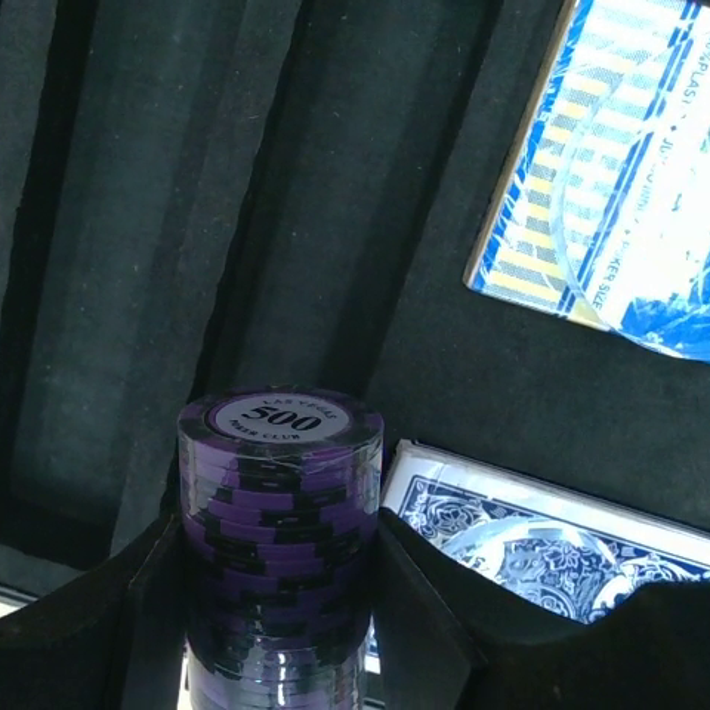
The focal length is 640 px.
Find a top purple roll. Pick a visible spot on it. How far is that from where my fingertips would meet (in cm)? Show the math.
Where the fingertips would meet: pixel (280, 521), depth ~ 14.6 cm
Top purple roll: pixel (308, 428), depth ~ 11.4 cm
Ahead = object depth - fingertip depth = 11.4 - 14.6 = -3.2 cm
Right of the fingertips ~ 0.5 cm
Down from the fingertips ~ -2.4 cm
Total distance = sqrt(ahead**2 + right**2 + down**2) = sqrt((-3.2)**2 + 0.5**2 + (-2.4)**2) = 4.0 cm
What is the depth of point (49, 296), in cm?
17.9
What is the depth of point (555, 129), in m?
0.130
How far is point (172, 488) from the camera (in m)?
0.172
